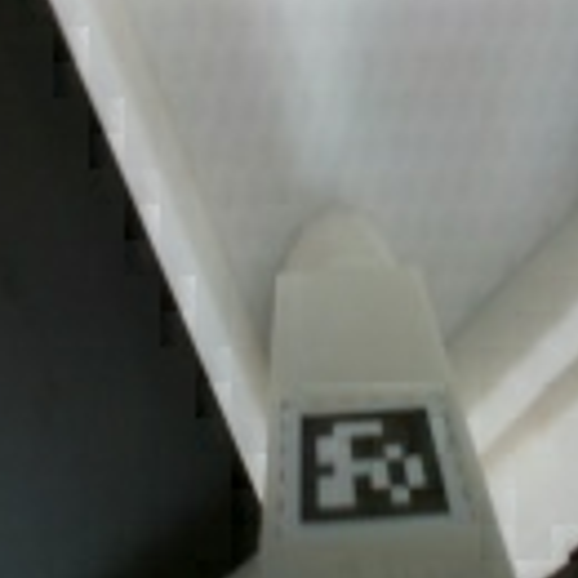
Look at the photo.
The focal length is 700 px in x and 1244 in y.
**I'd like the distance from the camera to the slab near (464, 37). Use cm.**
About 17.0 cm from the camera.

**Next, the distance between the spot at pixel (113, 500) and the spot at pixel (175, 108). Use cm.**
Straight line: 6.3 cm.

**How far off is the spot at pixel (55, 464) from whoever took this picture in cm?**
About 19.0 cm from the camera.

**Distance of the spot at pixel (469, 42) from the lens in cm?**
Its depth is about 17.0 cm.

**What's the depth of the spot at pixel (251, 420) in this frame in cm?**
Looks like 15.9 cm.

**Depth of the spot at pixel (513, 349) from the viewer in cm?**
It's roughly 16.4 cm from the lens.

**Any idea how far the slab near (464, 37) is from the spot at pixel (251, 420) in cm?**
The distance is about 7.3 cm.

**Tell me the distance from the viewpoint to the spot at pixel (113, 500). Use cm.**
19.2 cm, roughly.

